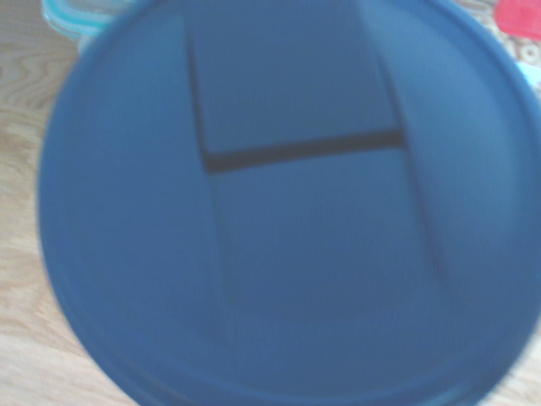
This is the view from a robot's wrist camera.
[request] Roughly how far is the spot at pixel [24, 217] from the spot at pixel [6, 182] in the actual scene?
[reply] 0.031 m
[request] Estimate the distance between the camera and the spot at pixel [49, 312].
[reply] 0.319 m
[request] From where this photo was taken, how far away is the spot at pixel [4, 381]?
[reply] 0.304 m
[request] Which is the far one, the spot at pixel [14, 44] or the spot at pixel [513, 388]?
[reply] the spot at pixel [14, 44]
